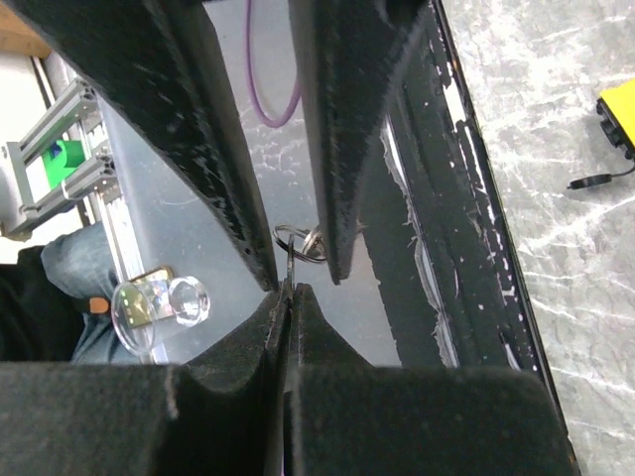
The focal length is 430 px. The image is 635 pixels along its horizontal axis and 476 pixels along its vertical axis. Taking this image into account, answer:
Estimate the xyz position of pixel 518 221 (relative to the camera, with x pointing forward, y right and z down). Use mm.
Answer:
(328, 152, -12)

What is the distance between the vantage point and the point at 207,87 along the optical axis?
7.0 cm

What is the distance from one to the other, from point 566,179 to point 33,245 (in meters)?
1.098

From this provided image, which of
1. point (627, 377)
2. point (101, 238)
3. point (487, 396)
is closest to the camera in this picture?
point (487, 396)

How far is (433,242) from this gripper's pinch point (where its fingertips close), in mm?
245

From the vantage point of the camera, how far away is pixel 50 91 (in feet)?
7.603

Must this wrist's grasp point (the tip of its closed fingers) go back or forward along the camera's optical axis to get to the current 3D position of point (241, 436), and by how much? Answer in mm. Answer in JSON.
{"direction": "back", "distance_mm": 97}

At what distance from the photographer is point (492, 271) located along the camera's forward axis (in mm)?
344

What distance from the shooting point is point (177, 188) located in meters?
0.559

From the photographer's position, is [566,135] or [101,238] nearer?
[566,135]

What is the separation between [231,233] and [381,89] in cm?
4.7

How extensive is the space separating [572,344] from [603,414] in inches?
2.10

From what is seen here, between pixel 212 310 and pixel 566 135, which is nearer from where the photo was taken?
pixel 566 135

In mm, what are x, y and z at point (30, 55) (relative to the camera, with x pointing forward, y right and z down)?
(2303, -1577, -1004)

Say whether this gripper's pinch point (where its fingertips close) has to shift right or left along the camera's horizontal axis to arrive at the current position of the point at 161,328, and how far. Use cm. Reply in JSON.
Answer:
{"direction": "left", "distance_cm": 20.7}

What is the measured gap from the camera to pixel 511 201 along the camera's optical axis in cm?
32.9

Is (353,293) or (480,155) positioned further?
(353,293)

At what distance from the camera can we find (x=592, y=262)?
30.3cm

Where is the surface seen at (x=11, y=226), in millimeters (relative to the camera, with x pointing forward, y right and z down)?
(804, -585, -22)

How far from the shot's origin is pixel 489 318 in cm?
35.1

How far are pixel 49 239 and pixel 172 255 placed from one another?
607 millimetres

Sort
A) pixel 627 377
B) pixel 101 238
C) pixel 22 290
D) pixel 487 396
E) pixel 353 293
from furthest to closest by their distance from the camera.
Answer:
pixel 22 290, pixel 101 238, pixel 353 293, pixel 627 377, pixel 487 396

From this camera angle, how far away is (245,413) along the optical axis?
0.161ft

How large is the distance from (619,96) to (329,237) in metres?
0.249

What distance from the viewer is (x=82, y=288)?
895 mm

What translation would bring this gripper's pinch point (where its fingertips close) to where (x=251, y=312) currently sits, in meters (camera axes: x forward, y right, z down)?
(0.364, -0.070, 0.071)

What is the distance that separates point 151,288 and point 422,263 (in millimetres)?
397
